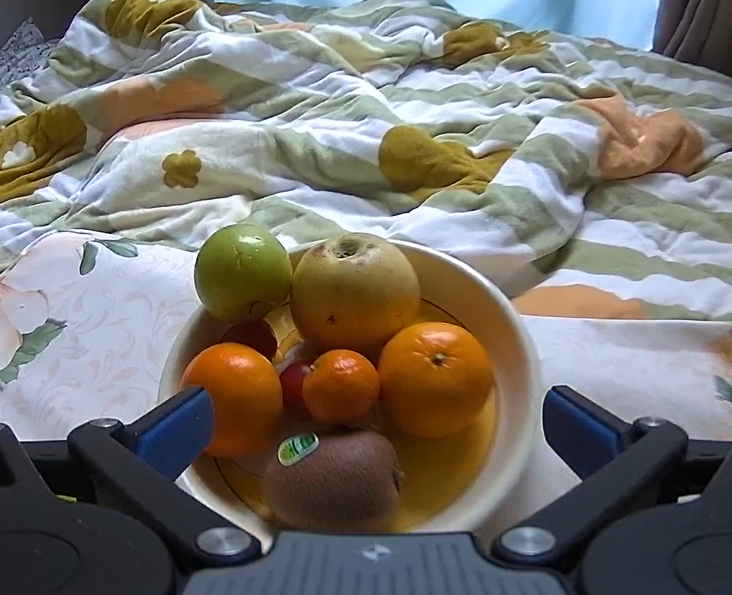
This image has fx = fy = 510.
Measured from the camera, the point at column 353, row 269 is 26.2 centimetres away.
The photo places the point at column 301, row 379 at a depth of 25.7 centimetres.
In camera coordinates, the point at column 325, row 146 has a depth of 69.6 centimetres.
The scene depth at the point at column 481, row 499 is 21.2 centimetres.
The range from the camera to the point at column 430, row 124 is 77.5 centimetres.
